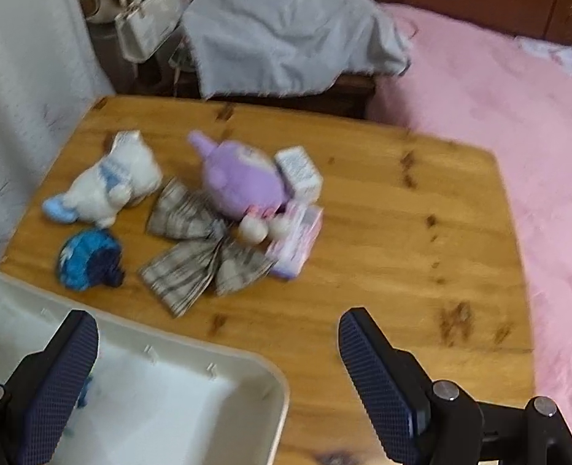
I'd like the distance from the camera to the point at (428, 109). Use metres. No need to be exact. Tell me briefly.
In this image, the depth of the point at (428, 109) is roughly 0.60 metres.
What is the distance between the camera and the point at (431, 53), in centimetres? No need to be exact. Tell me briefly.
The range from the camera to the point at (431, 53) is 67 centimetres.
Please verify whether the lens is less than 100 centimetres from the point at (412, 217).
yes
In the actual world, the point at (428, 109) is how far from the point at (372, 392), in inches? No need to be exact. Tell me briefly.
Taking depth into account, the point at (428, 109) and the point at (372, 392) are 24 inches apart.
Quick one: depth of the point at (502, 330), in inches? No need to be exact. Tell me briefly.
The point at (502, 330) has a depth from the camera of 14 inches.
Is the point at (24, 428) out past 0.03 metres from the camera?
yes
